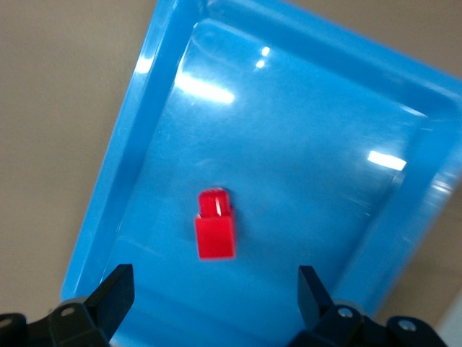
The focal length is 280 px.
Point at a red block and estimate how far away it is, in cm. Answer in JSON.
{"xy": [215, 218], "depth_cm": 22.8}
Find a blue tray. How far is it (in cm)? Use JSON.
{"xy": [328, 133], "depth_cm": 24.0}
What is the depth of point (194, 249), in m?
0.269
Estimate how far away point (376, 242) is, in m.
0.250
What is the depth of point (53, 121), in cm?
25.4
